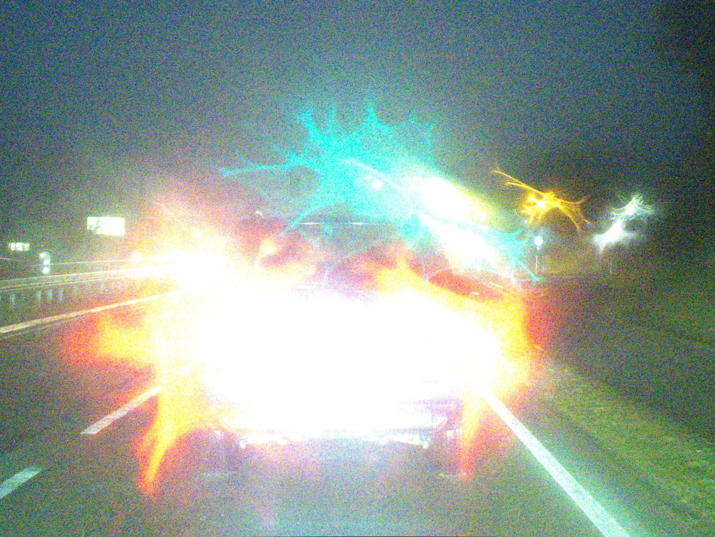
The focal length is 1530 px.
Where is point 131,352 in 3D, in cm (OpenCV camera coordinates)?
(-132, 49, 893)

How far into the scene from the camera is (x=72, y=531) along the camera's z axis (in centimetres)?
830

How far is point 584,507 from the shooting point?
9054 mm

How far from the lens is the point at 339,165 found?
8530 millimetres

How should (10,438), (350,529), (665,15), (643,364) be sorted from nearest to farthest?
(350,529), (10,438), (643,364), (665,15)

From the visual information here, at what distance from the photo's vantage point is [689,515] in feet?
27.4

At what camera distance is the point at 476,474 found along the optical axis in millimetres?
9108

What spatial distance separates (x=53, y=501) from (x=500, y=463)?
3273 mm

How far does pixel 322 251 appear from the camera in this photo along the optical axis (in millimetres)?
9134

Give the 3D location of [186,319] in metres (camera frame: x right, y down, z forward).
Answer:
(-1.02, 0.30, 9.10)

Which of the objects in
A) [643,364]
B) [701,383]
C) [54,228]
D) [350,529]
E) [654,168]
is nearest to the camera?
[350,529]

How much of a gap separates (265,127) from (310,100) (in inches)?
46.4

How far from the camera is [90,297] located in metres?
34.1

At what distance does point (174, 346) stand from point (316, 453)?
104cm

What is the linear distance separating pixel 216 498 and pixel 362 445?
3.20 feet

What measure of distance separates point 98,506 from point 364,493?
1.58 m

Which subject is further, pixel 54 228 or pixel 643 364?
pixel 54 228

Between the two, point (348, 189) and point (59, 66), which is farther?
point (348, 189)

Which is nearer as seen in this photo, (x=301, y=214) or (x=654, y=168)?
(x=301, y=214)

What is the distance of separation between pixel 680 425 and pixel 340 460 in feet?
13.9

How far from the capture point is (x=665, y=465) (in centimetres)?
997

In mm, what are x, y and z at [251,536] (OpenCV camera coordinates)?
(-596, 1499, 8649)

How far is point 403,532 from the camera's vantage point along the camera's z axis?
8.74 meters
